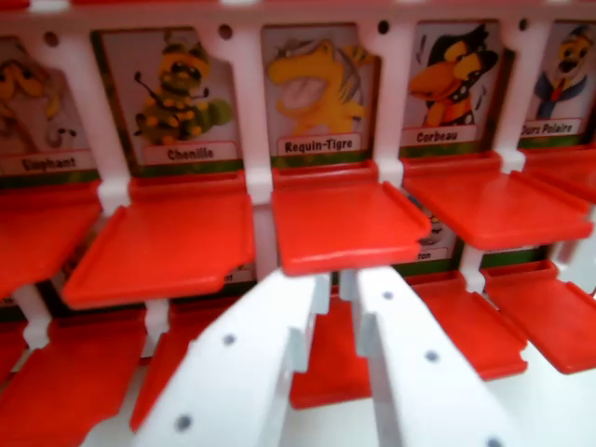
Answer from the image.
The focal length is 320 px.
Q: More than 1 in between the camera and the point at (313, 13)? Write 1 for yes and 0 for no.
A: 1
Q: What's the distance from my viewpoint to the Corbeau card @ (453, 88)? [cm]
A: 8 cm
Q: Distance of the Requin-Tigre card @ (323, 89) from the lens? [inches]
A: 3 in
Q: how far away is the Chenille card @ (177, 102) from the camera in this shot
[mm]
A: 71 mm
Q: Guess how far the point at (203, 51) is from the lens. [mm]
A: 67 mm
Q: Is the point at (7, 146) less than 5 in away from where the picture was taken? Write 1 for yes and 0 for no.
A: 1
